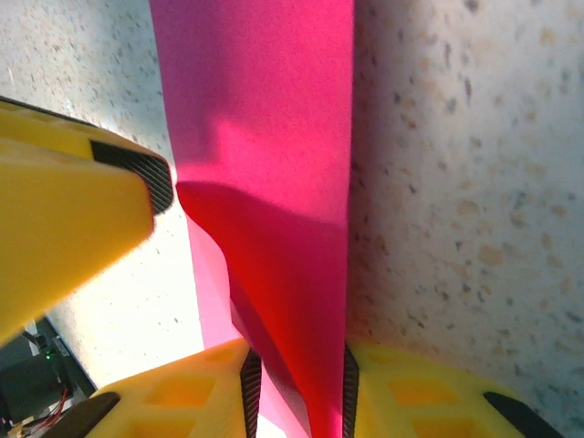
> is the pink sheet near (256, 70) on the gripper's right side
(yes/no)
no
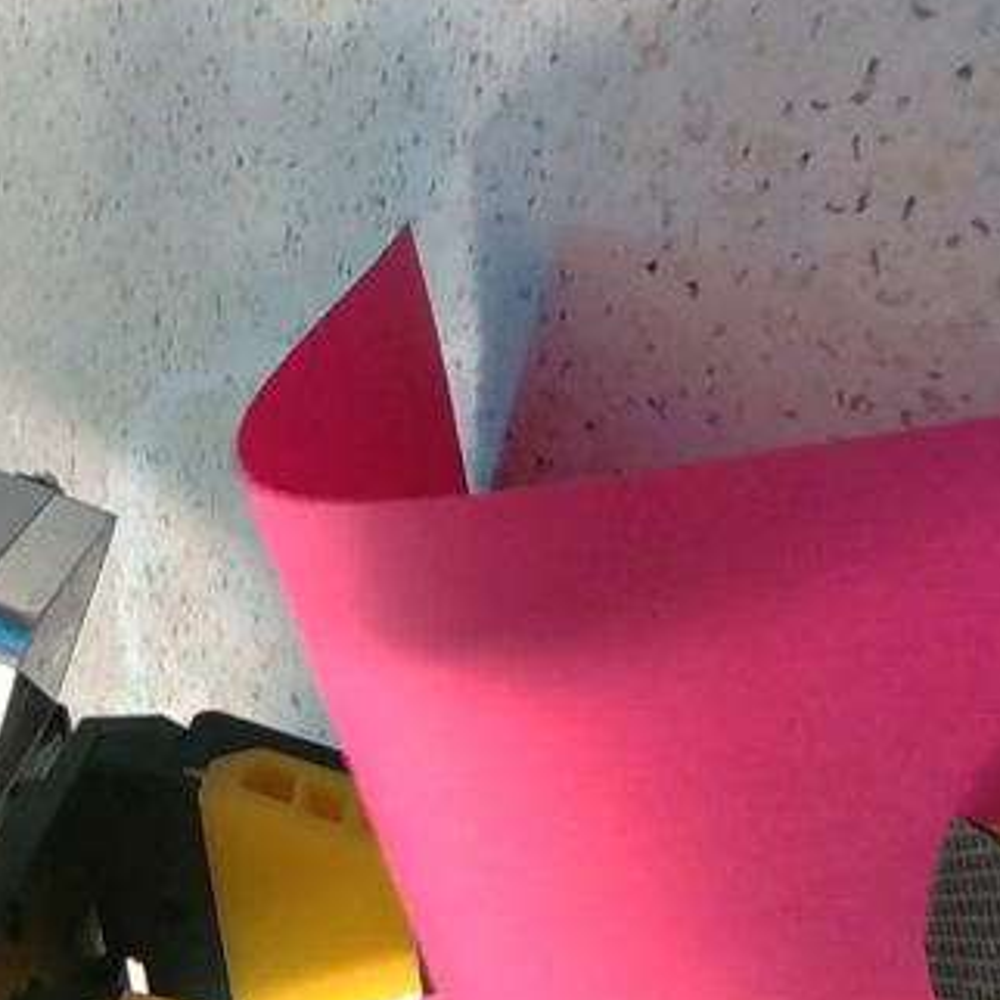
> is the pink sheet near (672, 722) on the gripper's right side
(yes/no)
yes
